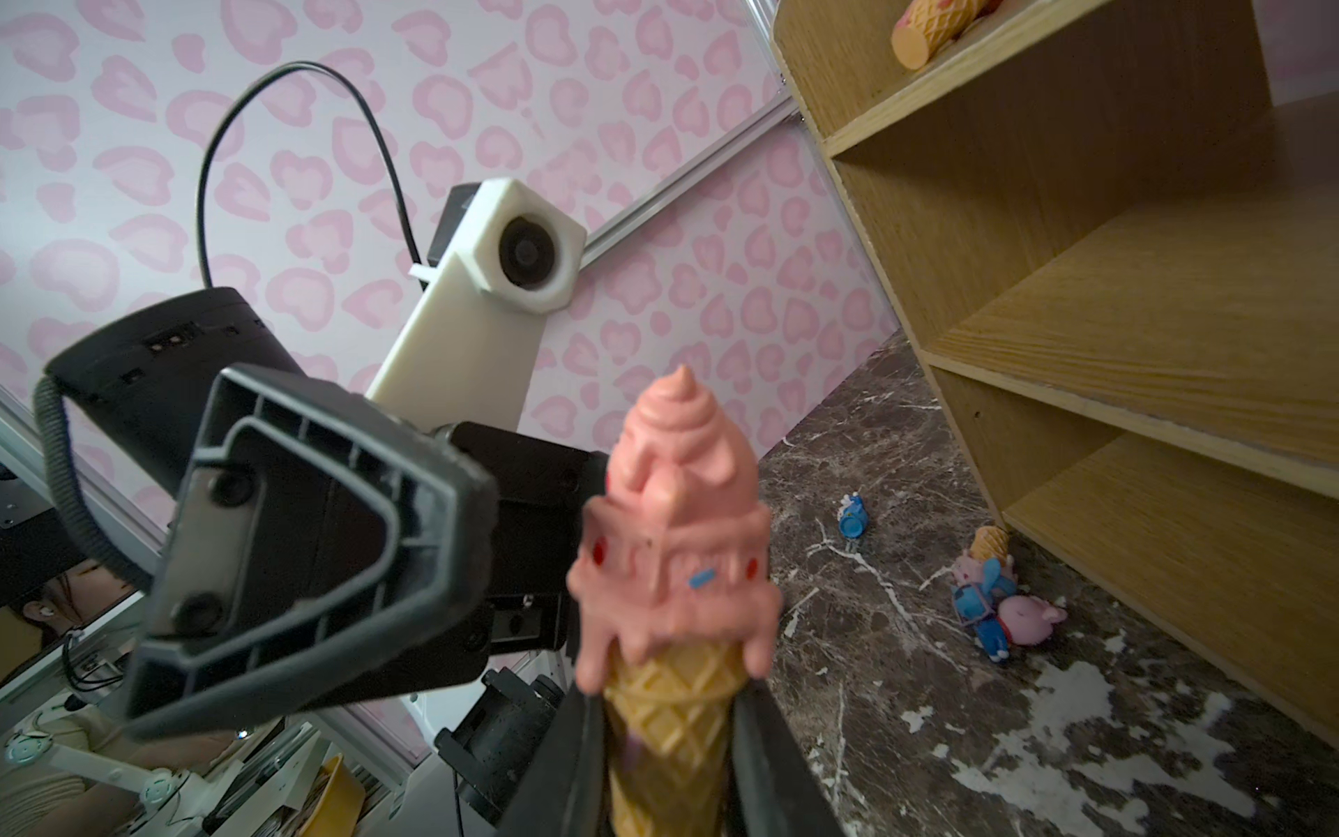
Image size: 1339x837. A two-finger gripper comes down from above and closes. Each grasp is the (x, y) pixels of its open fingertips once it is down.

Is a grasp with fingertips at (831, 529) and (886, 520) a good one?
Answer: Yes

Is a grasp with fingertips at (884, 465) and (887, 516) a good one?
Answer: No

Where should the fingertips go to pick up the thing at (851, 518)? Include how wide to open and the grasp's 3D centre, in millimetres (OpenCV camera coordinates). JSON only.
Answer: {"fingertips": [[835, 529], [882, 517]], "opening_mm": 50, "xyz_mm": [202, 100, 489]}

